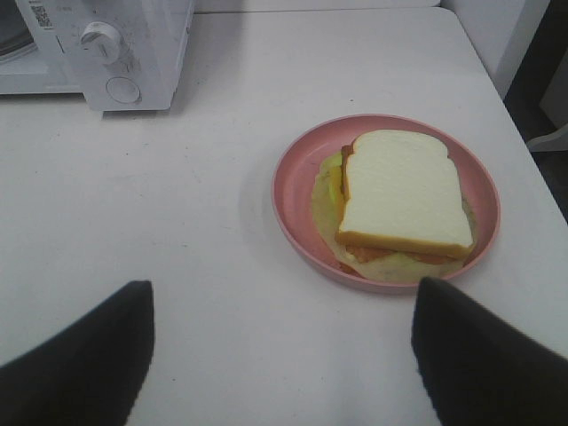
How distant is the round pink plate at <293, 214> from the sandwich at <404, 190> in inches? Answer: 4.2
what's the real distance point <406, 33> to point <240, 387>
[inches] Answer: 20.8
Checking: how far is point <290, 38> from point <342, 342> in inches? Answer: 17.5
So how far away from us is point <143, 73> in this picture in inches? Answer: 18.7
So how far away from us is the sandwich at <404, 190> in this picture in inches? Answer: 15.2
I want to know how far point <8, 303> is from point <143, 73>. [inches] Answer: 10.1
